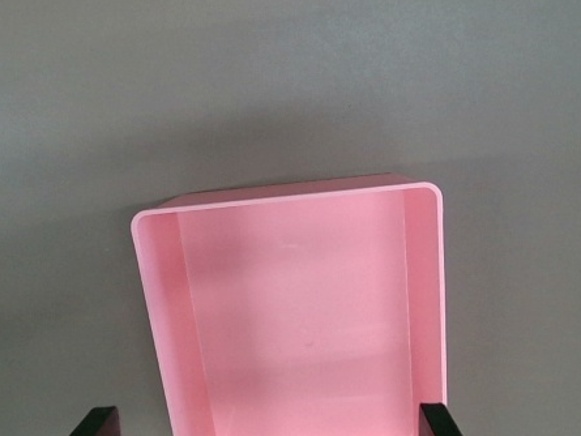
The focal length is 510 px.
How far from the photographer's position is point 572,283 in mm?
503

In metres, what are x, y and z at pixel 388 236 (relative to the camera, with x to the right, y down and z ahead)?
(0.096, 0.019, 0.493)

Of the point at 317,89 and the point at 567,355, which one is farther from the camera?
the point at 567,355

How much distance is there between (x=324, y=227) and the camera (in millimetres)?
493

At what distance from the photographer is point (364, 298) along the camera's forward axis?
51.1 cm

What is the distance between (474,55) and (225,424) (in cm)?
45.5

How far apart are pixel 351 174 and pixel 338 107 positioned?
0.063 metres

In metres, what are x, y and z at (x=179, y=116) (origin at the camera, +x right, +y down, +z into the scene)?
(-0.102, -0.093, 0.468)

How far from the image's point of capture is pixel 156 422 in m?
0.552

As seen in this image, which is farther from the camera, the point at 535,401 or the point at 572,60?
the point at 535,401

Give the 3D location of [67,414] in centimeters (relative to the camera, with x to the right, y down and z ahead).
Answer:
(-24.4, 21.5, 55.1)

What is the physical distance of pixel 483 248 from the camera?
49.5 centimetres

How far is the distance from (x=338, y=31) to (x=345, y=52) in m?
0.019

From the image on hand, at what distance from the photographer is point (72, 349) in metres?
0.531

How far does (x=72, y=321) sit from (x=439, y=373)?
36.7cm

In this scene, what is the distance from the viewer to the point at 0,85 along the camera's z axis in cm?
46.4

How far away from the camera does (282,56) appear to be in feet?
1.488

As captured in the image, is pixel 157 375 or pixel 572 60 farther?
pixel 157 375

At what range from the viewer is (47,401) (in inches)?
21.54

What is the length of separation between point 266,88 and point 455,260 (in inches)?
9.74

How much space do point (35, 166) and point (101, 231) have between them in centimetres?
8.5
